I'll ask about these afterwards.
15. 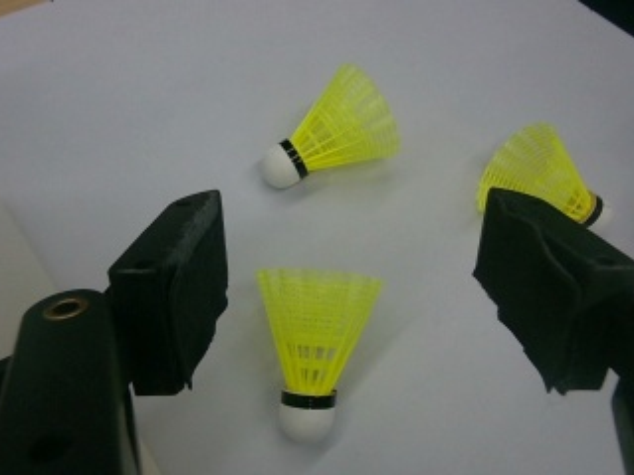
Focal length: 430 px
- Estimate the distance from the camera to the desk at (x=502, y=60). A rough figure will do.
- About 14 inches.
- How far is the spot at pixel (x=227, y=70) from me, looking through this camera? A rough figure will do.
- About 13 inches.
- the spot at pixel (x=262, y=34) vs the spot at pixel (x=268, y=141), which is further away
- The spot at pixel (x=262, y=34).
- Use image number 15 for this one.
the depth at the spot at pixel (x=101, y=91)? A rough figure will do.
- About 12 inches.
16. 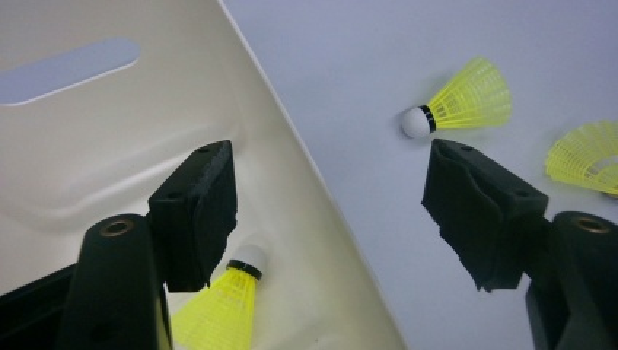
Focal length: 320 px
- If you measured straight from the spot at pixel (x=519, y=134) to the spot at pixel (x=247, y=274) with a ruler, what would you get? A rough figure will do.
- About 11 inches.
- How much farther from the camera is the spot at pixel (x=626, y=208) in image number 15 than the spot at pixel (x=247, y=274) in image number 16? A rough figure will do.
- 3 inches.
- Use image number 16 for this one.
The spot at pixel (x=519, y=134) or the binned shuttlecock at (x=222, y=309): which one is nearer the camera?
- The binned shuttlecock at (x=222, y=309).
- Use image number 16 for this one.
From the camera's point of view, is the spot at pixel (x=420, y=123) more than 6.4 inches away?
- Yep.
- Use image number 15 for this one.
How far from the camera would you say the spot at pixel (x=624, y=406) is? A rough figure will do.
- About 3 inches.
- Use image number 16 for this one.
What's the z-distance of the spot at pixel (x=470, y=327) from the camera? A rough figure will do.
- About 10 inches.
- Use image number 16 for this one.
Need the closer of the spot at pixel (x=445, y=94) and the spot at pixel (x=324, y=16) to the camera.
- The spot at pixel (x=445, y=94).
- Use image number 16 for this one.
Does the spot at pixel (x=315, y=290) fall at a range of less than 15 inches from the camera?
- Yep.
